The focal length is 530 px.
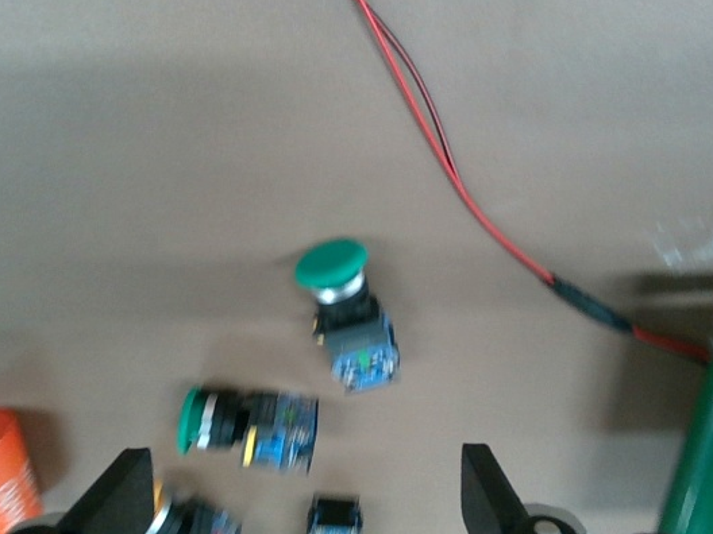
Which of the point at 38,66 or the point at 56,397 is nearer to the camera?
the point at 38,66

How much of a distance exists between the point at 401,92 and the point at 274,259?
109mm

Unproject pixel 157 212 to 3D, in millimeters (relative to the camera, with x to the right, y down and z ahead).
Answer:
(-104, -29, 270)

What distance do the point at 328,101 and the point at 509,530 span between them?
200mm

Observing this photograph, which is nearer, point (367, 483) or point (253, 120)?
point (253, 120)

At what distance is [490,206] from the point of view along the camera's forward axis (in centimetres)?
27.7

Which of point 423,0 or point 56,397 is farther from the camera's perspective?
point 56,397

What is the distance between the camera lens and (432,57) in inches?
9.63

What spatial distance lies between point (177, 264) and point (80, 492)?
0.193 m

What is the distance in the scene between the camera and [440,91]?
0.251 meters

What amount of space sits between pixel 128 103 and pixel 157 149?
2.5cm

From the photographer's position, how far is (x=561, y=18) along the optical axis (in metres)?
0.240

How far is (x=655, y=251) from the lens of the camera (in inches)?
11.43

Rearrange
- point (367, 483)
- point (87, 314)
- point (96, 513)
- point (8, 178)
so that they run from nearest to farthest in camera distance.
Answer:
point (96, 513) → point (8, 178) → point (87, 314) → point (367, 483)

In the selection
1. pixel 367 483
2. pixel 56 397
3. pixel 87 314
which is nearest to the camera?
pixel 87 314

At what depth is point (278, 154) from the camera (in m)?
0.260

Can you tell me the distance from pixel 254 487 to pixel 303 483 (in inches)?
1.32

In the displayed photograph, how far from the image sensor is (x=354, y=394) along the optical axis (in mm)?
325

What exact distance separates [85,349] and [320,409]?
0.476 ft

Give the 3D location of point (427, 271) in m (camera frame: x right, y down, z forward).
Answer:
(0.039, 0.003, 0.291)

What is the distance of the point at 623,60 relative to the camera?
249mm

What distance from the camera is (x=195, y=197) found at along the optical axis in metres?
0.268

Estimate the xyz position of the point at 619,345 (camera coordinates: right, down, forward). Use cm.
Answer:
(15.6, 4.7, 31.5)
